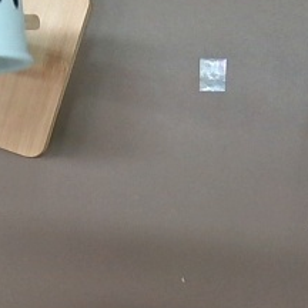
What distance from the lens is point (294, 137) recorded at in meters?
0.513

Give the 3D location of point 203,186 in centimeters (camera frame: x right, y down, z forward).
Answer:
(4.7, 3.1, 52.0)

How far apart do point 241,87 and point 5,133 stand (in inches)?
8.77

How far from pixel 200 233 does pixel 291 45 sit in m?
0.193

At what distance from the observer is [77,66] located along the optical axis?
525 millimetres

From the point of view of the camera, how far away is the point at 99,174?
0.525 meters

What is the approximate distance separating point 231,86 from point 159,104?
0.227 ft

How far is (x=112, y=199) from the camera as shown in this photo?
525mm

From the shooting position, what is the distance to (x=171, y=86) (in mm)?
520

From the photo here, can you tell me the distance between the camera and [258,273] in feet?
1.698

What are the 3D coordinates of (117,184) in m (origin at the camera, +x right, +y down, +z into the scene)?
(-0.034, 0.030, 0.524)

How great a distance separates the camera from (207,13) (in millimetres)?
517

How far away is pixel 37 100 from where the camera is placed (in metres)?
0.522

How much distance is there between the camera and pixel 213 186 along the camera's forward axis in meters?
0.519

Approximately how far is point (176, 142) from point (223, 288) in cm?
14.7

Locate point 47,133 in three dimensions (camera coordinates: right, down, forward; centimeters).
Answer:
(-9.7, -1.8, 52.2)

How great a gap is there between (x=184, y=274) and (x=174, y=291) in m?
0.019

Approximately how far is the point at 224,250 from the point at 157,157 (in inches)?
4.27
